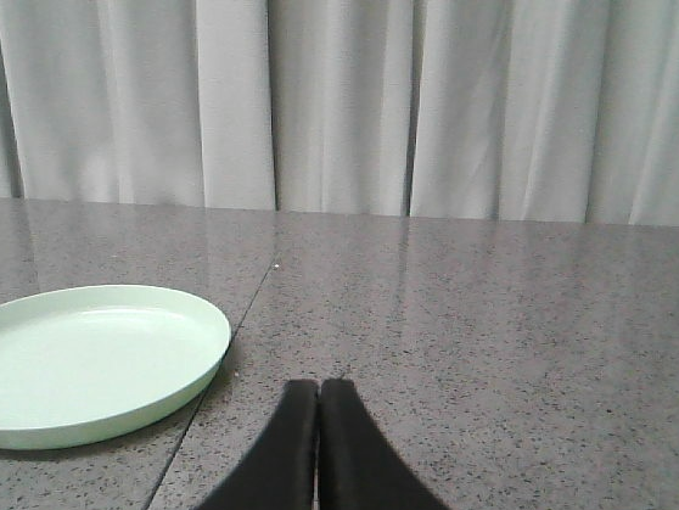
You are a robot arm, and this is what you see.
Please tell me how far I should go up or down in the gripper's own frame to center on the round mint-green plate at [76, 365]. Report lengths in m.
down: 0.122

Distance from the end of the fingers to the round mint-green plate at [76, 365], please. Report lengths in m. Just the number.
0.306

